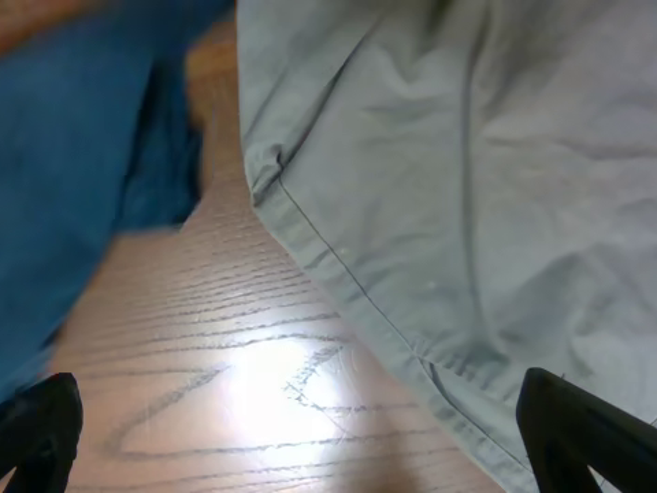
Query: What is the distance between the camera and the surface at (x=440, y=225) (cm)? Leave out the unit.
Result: 24.7
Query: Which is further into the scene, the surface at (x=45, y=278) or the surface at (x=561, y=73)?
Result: surface at (x=45, y=278)
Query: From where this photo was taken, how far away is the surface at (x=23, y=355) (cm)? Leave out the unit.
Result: 28.9
